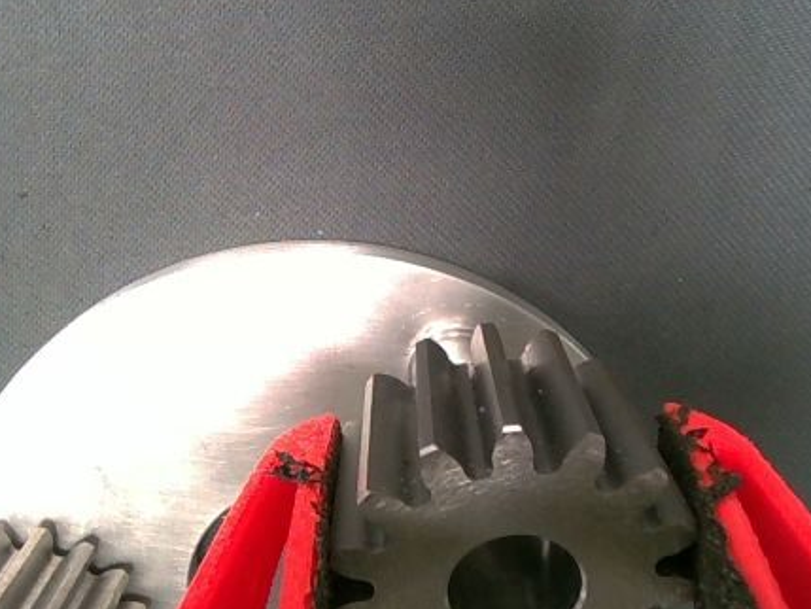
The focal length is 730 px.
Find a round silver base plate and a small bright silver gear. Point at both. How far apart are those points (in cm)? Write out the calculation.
Round silver base plate: pixel (131, 432), depth ≈ 13.1 cm
Small bright silver gear: pixel (520, 509), depth ≈ 7.7 cm
Difference in the image plane ≈ 6.5 cm
Depth difference = 13.1 − 7.7 = 5.4 cm
Straight-line distance = √(difference in the image plane² + depth difference²) = √(6.5² + 5.4²) = 8.5 cm
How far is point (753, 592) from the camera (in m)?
0.07
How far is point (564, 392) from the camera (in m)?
0.08
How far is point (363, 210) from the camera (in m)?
0.13
